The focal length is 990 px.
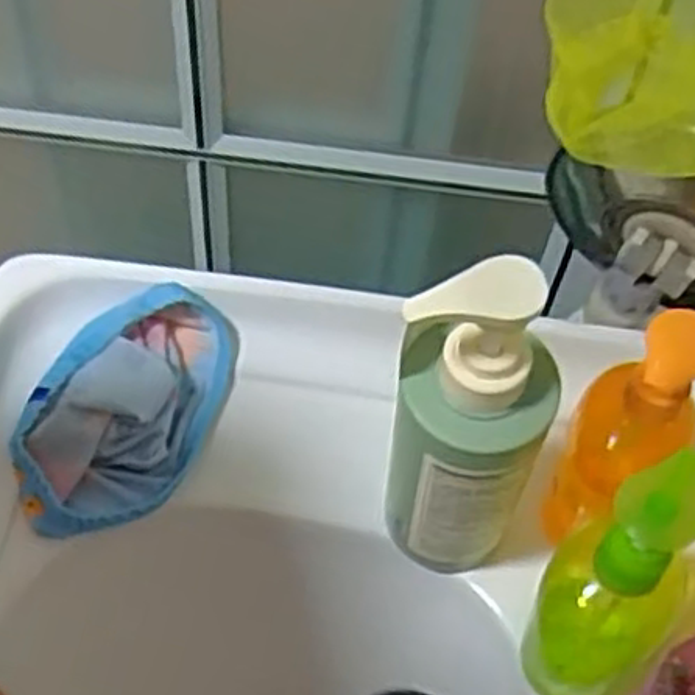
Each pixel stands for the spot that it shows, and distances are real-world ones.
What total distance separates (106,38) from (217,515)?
575 mm

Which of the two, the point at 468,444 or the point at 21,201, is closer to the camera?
the point at 468,444

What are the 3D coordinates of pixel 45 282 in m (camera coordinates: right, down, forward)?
(-0.187, -0.040, 0.596)

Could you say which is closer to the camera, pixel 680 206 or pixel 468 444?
pixel 468 444

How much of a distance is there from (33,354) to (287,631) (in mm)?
225

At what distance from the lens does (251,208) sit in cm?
107.0

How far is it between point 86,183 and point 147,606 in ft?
2.024

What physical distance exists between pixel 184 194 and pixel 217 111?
12.0 cm

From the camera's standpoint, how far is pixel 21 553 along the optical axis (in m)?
0.572

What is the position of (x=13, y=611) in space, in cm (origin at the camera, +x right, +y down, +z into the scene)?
(-20.2, 16.0, 57.2)

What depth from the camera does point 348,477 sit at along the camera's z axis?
591mm

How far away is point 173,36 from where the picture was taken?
93.7cm

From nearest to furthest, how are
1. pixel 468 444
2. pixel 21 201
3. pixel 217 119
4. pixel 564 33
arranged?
pixel 468 444
pixel 564 33
pixel 217 119
pixel 21 201

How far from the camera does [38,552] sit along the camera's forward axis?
572 millimetres

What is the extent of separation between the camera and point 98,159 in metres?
1.048

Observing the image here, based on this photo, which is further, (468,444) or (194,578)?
(194,578)

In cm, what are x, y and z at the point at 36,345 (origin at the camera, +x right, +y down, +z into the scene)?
(-18.8, -0.2, 57.8)

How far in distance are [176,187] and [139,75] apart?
0.436 feet

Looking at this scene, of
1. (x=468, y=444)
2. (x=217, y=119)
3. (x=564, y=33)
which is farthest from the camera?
(x=217, y=119)

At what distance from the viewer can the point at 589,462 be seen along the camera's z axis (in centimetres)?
53.1

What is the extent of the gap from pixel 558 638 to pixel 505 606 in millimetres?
34

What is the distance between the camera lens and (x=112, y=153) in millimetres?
1041

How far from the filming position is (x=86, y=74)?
3.230 feet
